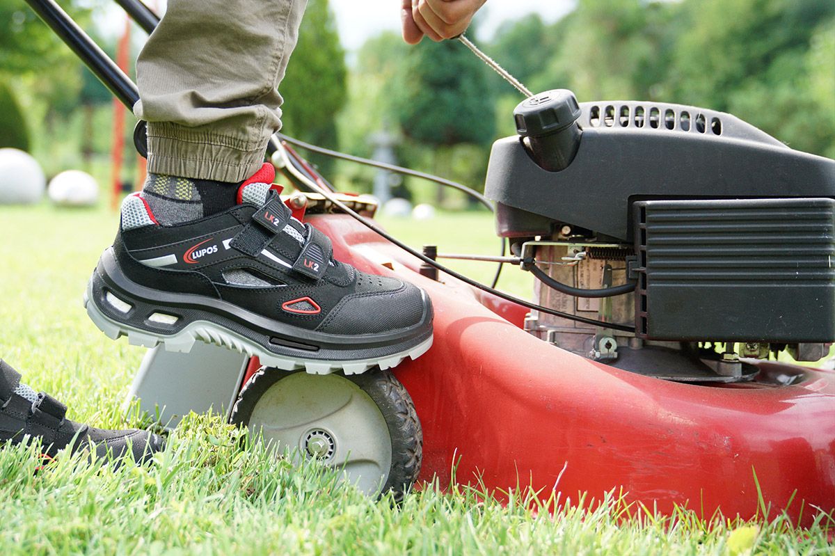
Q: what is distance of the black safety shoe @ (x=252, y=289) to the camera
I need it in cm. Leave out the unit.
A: 107.1
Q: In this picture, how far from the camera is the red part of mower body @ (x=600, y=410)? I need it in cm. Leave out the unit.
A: 106.5
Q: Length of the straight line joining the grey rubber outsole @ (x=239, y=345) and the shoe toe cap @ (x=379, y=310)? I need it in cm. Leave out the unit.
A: 12.9
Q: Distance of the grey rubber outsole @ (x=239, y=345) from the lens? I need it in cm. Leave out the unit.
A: 106.8
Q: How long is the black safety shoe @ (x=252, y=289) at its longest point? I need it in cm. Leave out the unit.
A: 29.7
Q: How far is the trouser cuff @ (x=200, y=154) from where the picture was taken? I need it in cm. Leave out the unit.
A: 104.2
